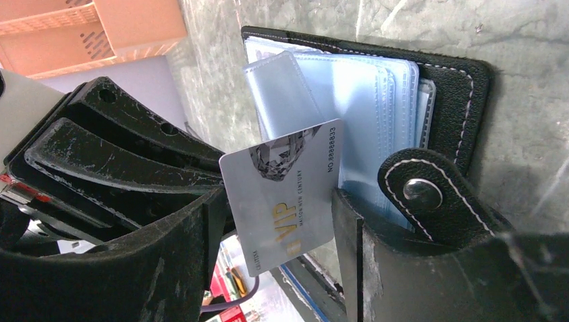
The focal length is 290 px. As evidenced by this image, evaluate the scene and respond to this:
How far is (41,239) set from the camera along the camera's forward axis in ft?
0.631

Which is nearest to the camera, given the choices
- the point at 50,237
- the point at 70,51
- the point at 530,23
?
the point at 530,23

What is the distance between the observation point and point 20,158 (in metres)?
0.121

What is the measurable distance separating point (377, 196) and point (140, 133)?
11.9 cm

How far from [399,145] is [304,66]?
0.057 m

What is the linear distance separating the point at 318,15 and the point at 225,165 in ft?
0.252

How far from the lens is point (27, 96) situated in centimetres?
14.2

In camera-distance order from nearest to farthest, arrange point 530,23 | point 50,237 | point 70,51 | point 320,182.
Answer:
point 530,23
point 320,182
point 50,237
point 70,51

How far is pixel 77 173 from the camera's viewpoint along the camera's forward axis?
125 mm

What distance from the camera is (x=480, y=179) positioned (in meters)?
0.085

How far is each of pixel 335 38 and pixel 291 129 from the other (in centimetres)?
4.3

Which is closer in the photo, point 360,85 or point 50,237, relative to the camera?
point 360,85

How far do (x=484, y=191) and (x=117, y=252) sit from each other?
0.334 ft

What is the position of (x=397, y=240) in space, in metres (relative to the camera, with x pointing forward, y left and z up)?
(0.078, -0.030, -0.021)

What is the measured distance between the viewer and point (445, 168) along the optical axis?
0.071 meters

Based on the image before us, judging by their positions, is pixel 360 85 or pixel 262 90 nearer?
pixel 360 85

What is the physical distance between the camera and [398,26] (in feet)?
0.305

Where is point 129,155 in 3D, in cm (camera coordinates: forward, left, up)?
(14.2, 7.4, 0.3)

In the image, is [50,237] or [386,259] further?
[50,237]

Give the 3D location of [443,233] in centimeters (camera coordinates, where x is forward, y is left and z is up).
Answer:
(7.9, -4.4, -2.0)

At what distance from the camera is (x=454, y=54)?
80 mm

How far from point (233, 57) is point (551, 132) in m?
0.221

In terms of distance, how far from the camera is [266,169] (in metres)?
0.117
